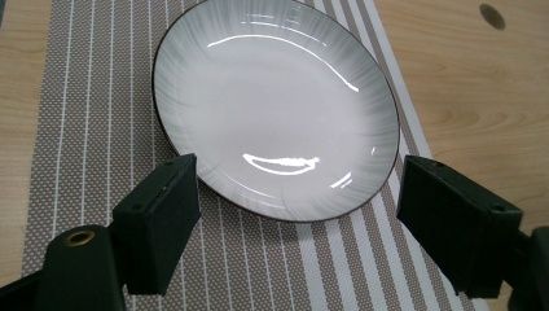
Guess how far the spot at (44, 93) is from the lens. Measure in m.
0.171 m.
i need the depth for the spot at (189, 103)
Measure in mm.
189 mm.
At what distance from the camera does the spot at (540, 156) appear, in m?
0.319 m.
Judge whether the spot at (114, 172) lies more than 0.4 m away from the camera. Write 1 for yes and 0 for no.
0
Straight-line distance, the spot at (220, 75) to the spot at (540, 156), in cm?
36.6 cm.
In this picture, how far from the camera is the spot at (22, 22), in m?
0.183 m.
